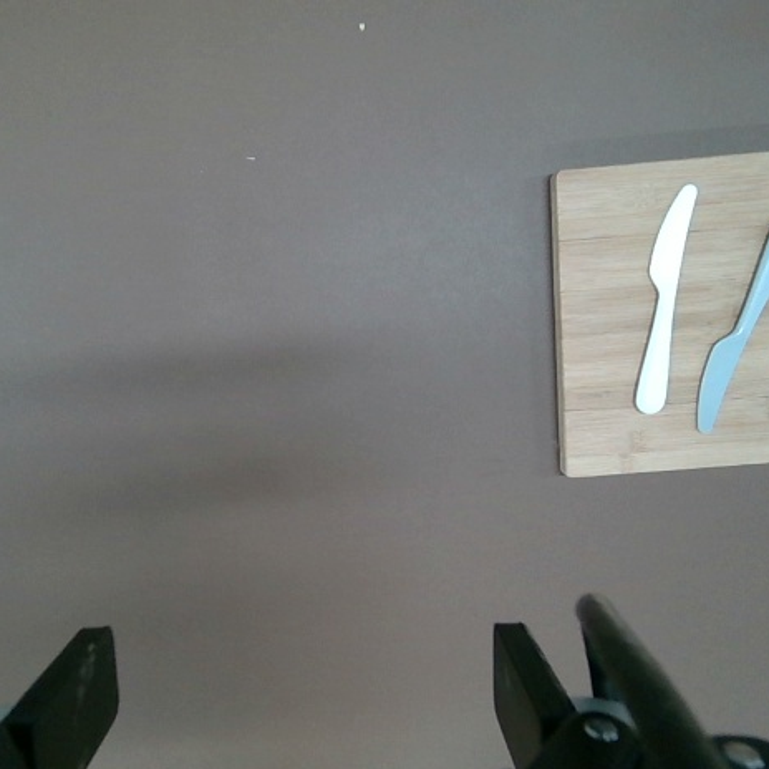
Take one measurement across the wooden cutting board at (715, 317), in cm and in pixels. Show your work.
Physical span ≈ 23.5 cm
Opposite edges: (709, 157), (722, 464)
Span in the image = √((722 - 709)² + (464 - 157)²) = 307 px
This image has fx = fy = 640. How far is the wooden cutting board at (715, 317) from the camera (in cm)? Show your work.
Depth = focal length × physical span / span in the image = 640 × 23.5 / 307 = 49.0 cm
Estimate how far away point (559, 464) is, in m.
0.52
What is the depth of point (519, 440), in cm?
52.1
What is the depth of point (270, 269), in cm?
50.3
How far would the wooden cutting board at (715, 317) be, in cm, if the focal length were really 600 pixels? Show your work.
Depth = focal length × physical span / span in the image = 600 × 23.5 / 307 = 45.9 cm
